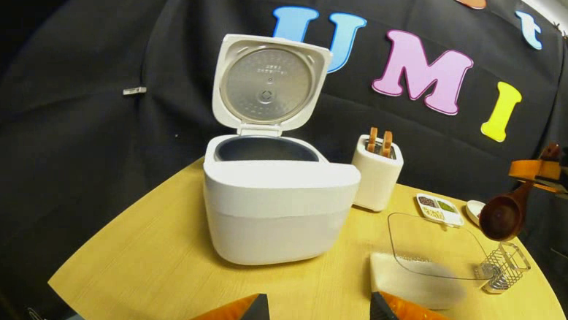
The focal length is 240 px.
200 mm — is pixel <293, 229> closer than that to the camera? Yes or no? no
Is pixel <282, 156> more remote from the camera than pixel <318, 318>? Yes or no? yes
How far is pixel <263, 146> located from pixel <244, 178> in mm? 255
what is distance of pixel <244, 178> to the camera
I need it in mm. 280
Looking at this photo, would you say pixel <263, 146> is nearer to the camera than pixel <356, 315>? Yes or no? no
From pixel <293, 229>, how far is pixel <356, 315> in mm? 189
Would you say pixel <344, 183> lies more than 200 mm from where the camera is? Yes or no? yes
